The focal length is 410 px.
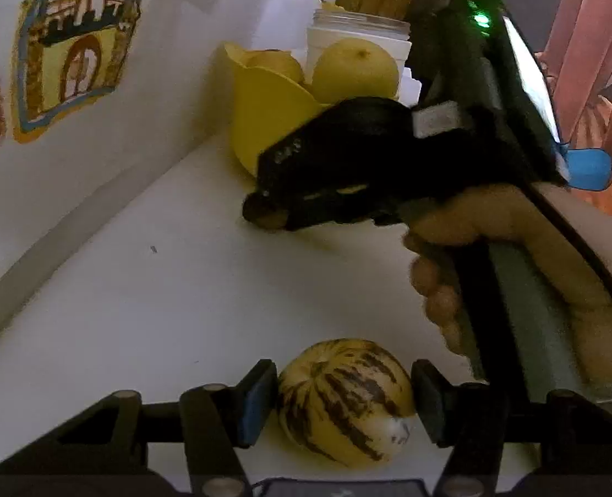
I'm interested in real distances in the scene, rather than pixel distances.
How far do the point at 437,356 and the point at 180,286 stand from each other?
152 mm

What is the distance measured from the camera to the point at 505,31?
0.13m

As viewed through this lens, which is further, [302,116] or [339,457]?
[302,116]

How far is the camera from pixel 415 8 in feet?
1.82

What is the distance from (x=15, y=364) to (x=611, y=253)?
233 mm

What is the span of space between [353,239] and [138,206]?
16.1cm

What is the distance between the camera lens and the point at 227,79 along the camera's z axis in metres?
0.36

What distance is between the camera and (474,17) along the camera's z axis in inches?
5.25

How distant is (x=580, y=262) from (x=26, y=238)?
0.22 metres

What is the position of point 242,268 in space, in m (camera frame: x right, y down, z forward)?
(-0.037, 0.011, 0.239)

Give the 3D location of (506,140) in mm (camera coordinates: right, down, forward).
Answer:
(65, -36, 119)

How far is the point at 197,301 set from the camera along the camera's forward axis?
0.20 metres

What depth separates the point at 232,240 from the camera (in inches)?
10.21

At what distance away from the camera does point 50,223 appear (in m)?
0.16

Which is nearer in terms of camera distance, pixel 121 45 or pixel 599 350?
pixel 599 350

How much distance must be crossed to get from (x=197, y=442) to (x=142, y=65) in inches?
7.68

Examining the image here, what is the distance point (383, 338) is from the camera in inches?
8.94

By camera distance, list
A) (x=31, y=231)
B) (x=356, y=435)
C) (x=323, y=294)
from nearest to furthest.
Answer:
1. (x=356, y=435)
2. (x=31, y=231)
3. (x=323, y=294)

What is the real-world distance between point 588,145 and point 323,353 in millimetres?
742

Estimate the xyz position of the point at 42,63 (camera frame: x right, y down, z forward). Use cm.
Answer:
(-9.6, -6.7, 11.3)

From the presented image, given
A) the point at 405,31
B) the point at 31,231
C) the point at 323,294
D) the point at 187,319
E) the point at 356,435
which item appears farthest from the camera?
the point at 405,31

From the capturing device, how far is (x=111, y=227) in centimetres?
22.5

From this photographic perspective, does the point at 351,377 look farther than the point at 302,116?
No
